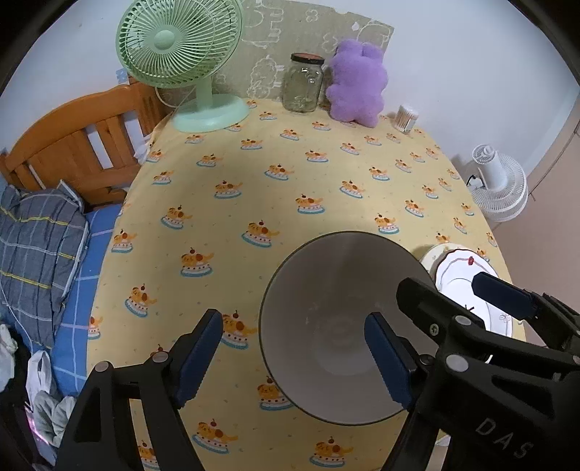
**camera to the surface at (261, 375) distance pls
A. 0.191m B. 0.279m C. 0.130m**
A.

**camera to the surface at (419, 226) distance pls
A. 0.312m B. 0.563m**
A.

**camera to the surface at (194, 235) distance pls
A. 0.253m B. 0.062m C. 0.099m D. 0.158m**
A.

